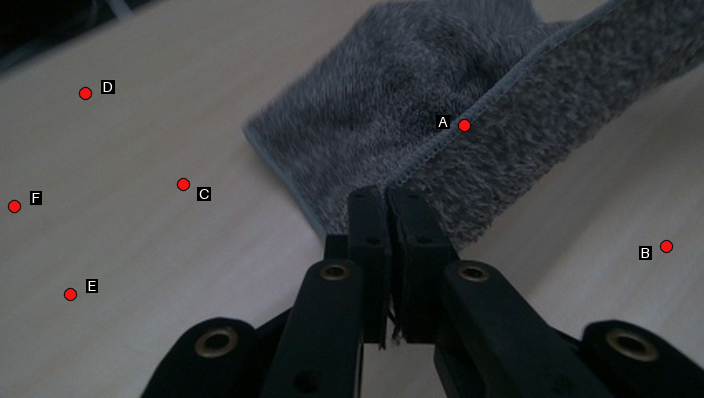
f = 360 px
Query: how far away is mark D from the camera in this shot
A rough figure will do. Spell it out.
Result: Two hundred ninety-three millimetres.
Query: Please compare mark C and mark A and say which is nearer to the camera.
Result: Mark A.
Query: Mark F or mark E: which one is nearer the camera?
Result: Mark E.
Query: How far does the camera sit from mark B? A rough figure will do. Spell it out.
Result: One hundred eighty millimetres.
